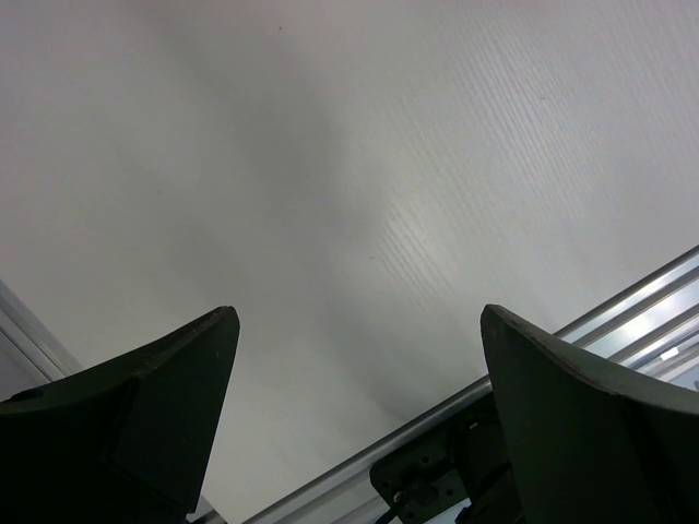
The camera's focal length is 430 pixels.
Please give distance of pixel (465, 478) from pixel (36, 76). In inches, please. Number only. 16.1
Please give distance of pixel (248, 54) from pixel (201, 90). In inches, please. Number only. 1.6
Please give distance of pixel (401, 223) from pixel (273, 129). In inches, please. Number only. 4.4
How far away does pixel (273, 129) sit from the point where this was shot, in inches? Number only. 11.5
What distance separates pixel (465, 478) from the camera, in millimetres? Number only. 317
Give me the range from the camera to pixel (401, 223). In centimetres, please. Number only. 31.4
